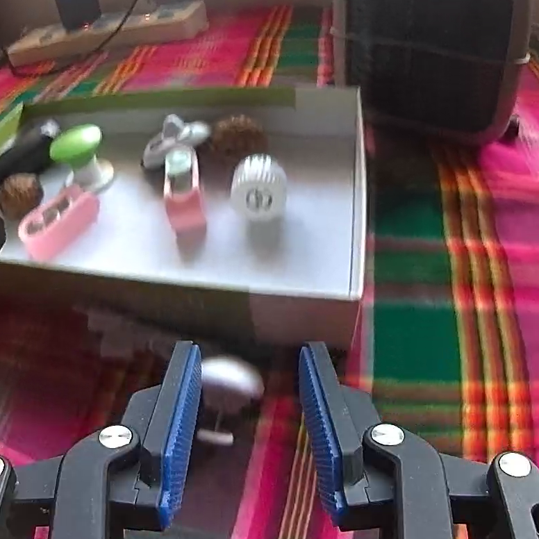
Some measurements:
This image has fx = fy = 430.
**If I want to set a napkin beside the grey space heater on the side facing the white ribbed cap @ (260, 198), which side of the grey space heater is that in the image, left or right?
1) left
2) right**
1

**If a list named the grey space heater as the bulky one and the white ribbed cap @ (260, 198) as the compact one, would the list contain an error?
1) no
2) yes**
1

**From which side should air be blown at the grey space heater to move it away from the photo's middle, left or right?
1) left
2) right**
1

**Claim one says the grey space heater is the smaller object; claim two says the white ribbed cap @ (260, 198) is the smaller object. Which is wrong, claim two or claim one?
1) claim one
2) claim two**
1

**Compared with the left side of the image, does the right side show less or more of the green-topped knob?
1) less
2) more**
1

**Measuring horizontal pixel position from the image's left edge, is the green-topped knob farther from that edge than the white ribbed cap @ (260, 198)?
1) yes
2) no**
2

